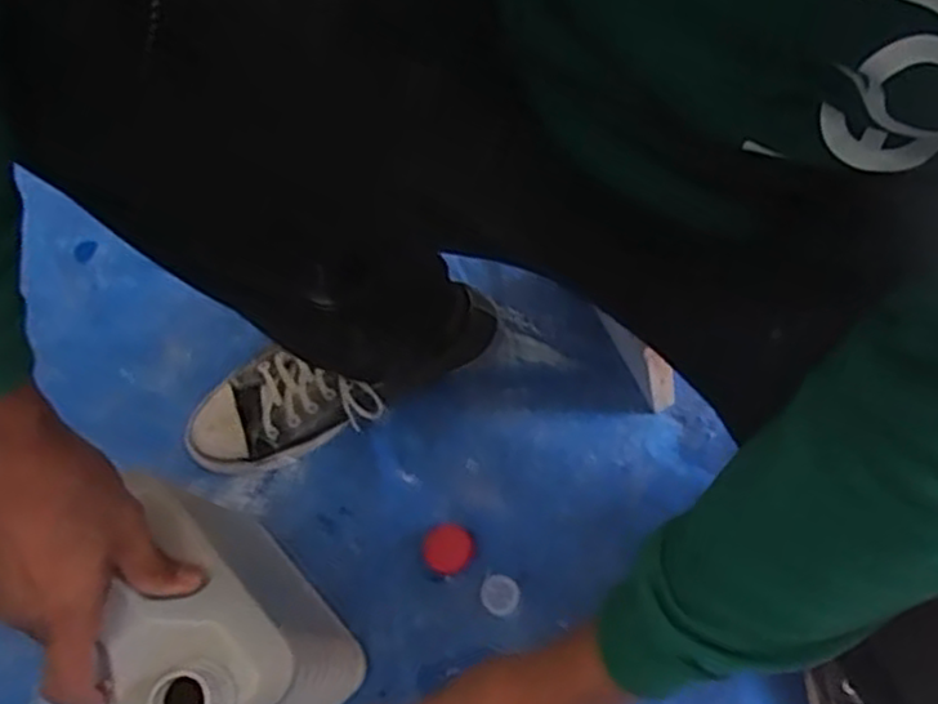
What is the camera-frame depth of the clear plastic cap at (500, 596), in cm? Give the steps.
Edge pixels: (500, 574), (500, 618)
Real span parallel to the image plane ~ 3.6 cm
Apparent span = 618 - 574 = 44 px
Focal length ~ 860 px
Depth = focal length * real span / apparent span = 860 * 3.6 / 44 = 70.4 cm
